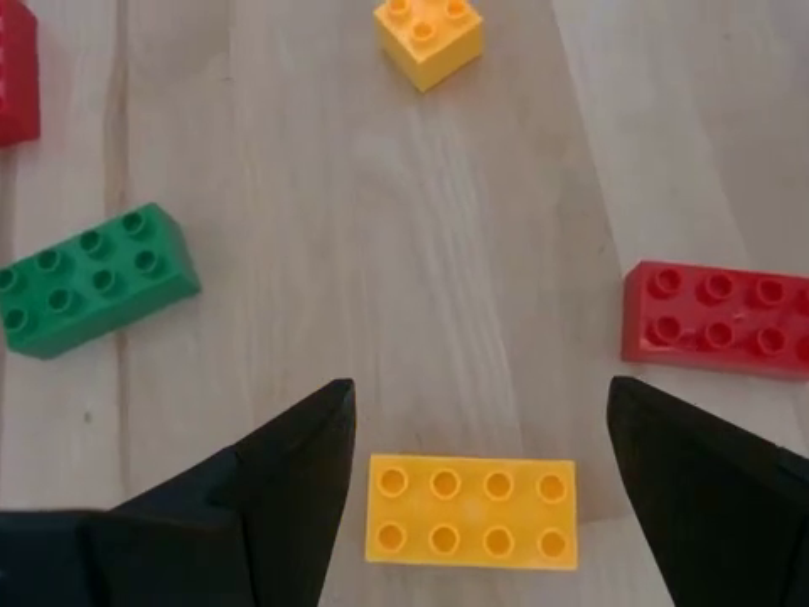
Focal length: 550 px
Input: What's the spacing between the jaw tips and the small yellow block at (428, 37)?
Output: 15.4 cm
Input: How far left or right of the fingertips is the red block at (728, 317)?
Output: 8.8 cm to the right
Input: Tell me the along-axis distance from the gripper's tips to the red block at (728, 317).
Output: 6.8 cm
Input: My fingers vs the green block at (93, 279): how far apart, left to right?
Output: 12.5 cm to the left
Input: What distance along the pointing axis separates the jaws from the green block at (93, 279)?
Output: 8.2 cm
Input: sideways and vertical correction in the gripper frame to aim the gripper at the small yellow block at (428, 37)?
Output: 0.9 cm to the left; 7.9 cm up
